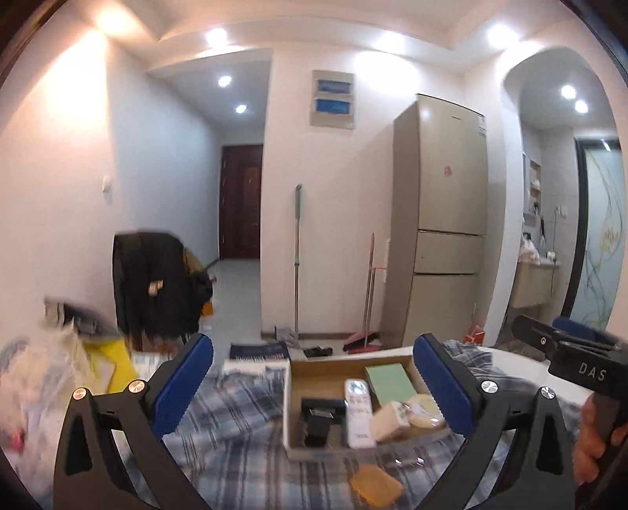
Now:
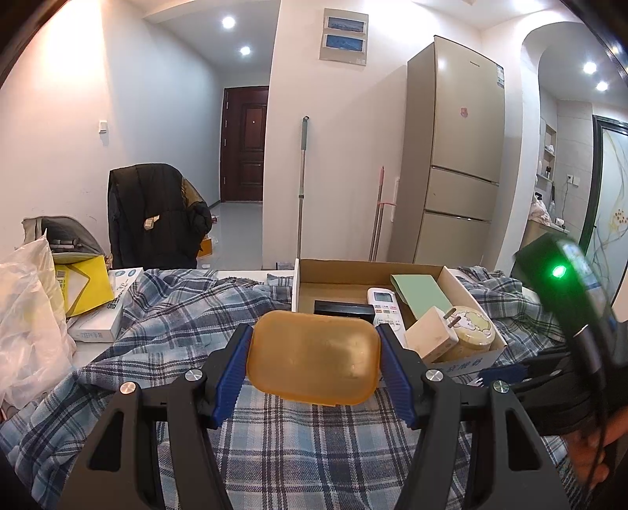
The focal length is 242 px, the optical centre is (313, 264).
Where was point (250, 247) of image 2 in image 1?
[250, 309]
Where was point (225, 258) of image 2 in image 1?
[225, 320]
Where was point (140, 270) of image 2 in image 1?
[158, 358]
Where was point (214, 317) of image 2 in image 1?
[227, 409]
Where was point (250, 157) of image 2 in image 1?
[248, 216]
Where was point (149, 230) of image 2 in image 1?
[153, 297]
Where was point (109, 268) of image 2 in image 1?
[130, 352]
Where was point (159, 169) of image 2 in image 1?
[161, 237]
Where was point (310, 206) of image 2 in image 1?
[305, 274]
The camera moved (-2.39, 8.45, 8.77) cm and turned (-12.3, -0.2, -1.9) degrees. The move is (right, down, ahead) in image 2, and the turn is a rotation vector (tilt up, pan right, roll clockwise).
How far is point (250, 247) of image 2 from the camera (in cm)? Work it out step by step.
In image 1: (250, 309)
Lens distortion: small
With the camera's turn undone = (250, 309) rotated by (12.3, 0.2, 1.9) degrees = (251, 254)
Parallax in y = 254 - 247 = 7 px, too small to triangulate
Depth ≈ 233.9 cm
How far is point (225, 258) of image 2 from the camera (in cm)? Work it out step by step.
In image 1: (225, 320)
Lens distortion: too large to triangulate
Depth ≈ 208.5 cm
